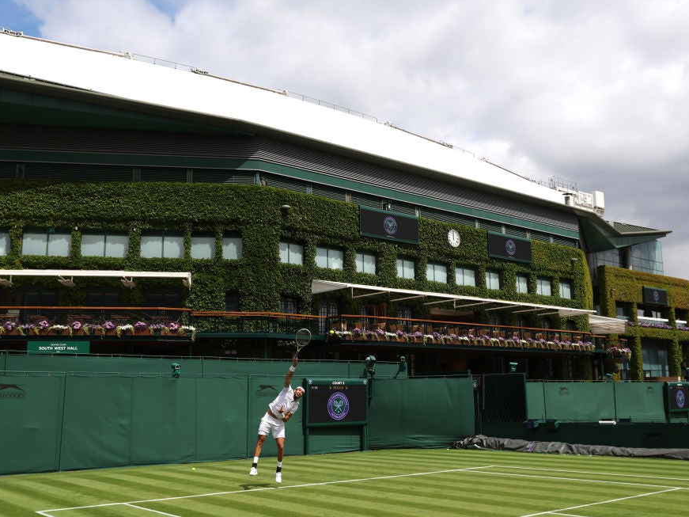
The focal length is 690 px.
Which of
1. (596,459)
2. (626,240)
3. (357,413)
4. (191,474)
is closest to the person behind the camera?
(191,474)

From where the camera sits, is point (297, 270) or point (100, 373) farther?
point (297, 270)

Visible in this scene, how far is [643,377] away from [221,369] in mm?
49424

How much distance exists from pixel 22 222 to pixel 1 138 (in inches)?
208

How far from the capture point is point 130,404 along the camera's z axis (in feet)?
70.3

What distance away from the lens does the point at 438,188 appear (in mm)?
51294

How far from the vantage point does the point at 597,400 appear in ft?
106

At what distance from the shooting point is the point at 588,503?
13.0 m

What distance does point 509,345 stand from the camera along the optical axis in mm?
46695

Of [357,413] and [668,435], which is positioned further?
[357,413]

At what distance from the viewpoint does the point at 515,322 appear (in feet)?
173

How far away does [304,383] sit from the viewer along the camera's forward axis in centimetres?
2626

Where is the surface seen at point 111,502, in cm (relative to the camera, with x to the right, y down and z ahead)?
(-454, 476, 1341)

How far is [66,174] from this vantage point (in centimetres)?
4046

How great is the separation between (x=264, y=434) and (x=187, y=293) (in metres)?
24.5

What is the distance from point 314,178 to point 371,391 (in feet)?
64.2

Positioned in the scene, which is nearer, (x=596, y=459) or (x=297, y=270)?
(x=596, y=459)

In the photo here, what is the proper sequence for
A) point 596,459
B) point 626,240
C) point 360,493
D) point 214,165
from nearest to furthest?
point 360,493, point 596,459, point 214,165, point 626,240

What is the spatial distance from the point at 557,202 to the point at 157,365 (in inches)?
1661

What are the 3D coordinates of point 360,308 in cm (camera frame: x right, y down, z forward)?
(103, 324, 4457)

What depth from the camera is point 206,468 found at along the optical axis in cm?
2036

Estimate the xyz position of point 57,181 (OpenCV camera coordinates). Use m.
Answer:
(-16.64, -4.45, 39.93)

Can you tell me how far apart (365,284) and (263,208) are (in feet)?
29.4
